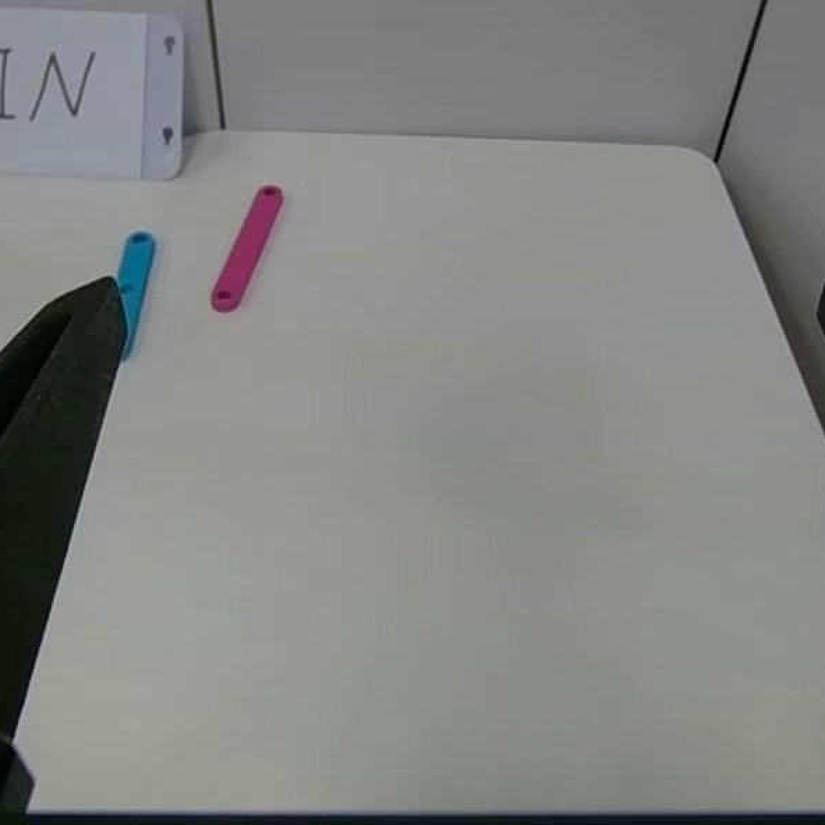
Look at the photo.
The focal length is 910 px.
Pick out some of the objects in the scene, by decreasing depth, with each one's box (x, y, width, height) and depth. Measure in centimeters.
blue plastic strip: [116, 231, 40, 129], 58.0 cm
magenta plastic strip: [212, 185, 71, 127], 57.0 cm

